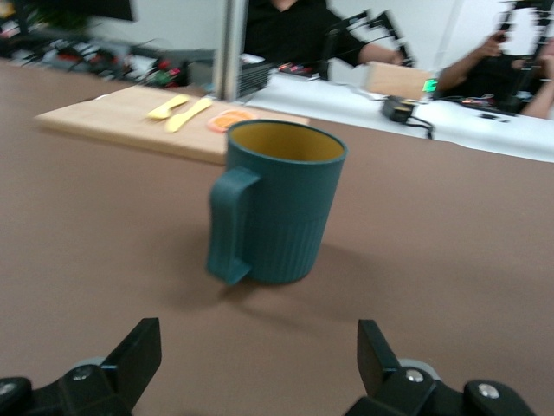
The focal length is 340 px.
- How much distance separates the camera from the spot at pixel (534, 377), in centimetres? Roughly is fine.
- I'd say 21 cm.
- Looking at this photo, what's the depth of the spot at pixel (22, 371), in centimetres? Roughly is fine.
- 16 cm, roughly.
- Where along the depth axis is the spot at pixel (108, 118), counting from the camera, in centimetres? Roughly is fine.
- Depth: 44 cm.
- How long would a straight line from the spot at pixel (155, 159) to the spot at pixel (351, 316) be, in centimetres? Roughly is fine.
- Best guess: 29 cm.
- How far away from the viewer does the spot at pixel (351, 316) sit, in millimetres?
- Roughly 228 mm.
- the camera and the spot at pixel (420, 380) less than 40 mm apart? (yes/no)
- No.
